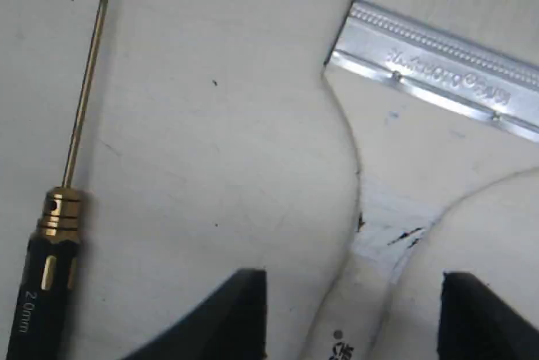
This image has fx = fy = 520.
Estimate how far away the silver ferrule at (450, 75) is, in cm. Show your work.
Real size ≈ 2.8 cm
Edge pixels: (439, 106), (464, 40)
Apparent size = sqrt((464 - 439)^2 + (106 - 40)^2) = 71 px
Depth = focal length * real size / apparent size = 520 * 2.8 / 71 = 20.5 cm
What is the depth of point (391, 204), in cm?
19.9
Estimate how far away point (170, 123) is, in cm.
20.5
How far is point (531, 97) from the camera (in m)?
0.20
